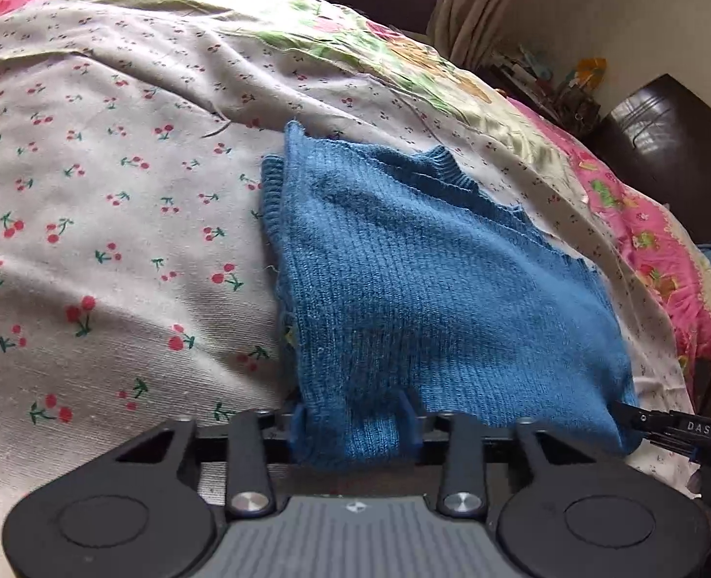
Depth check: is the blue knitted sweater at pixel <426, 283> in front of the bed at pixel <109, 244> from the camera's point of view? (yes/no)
No.

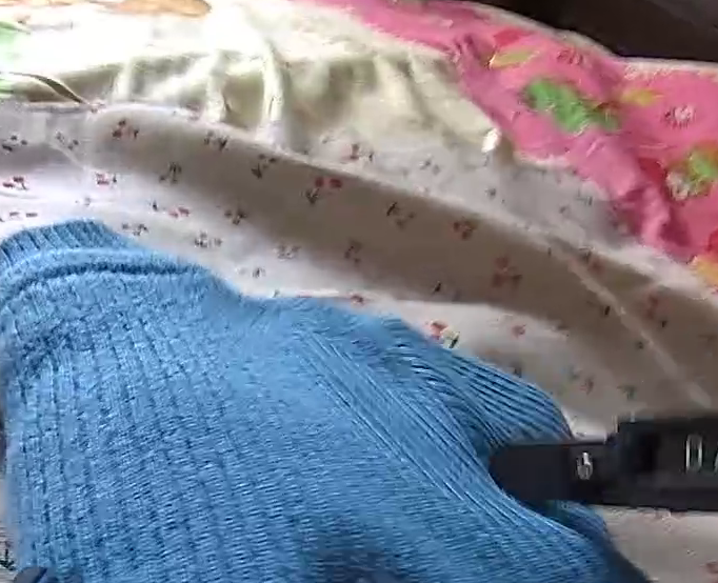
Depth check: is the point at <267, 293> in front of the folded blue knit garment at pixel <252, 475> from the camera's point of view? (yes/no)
No.

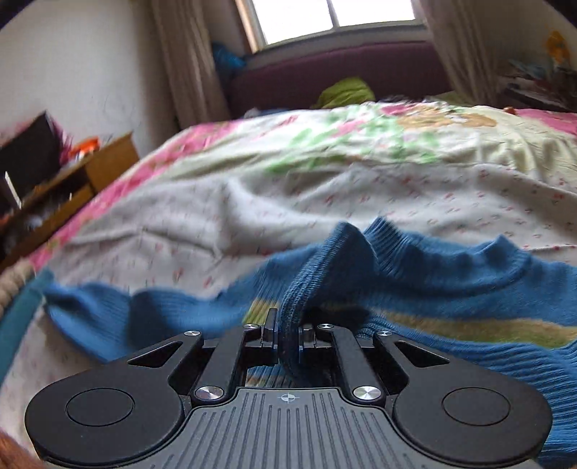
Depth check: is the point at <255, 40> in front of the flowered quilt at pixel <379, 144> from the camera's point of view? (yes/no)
No.

